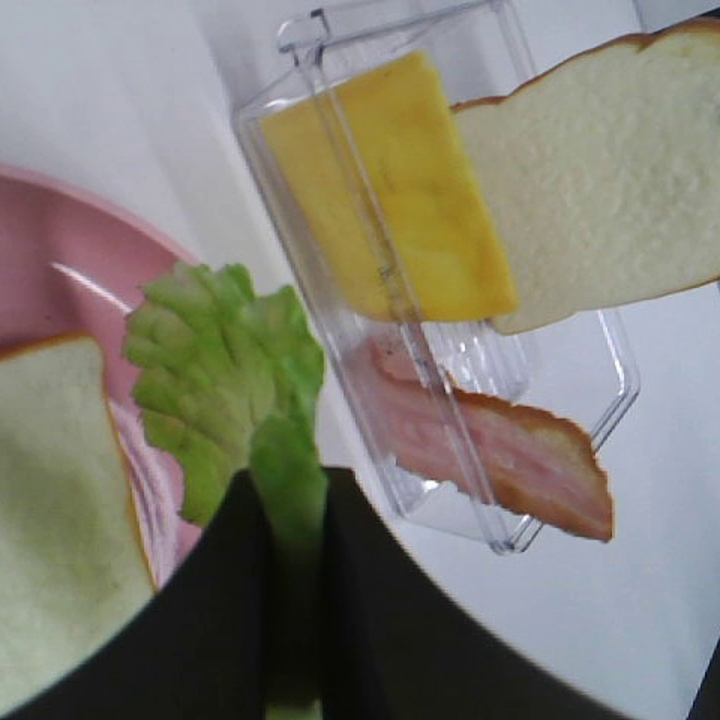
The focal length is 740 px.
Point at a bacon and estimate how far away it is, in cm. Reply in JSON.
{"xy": [542, 468], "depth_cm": 22.9}
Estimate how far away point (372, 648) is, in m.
0.070
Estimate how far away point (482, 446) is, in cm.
24.8
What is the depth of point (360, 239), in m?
0.243
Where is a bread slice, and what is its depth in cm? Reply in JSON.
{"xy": [623, 165], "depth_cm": 28.9}
